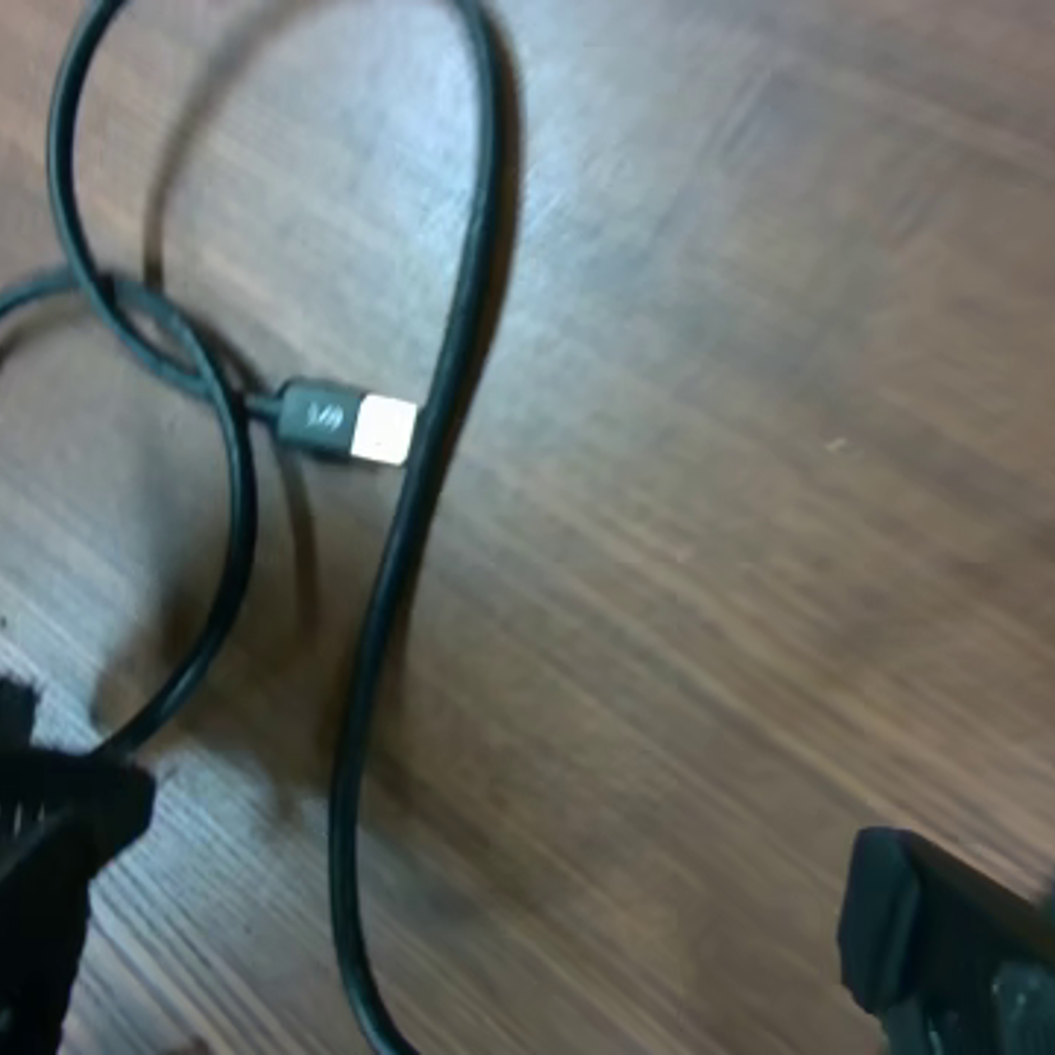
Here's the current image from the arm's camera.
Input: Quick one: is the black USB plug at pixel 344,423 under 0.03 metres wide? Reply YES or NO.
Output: YES.
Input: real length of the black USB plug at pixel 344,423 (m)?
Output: 0.030
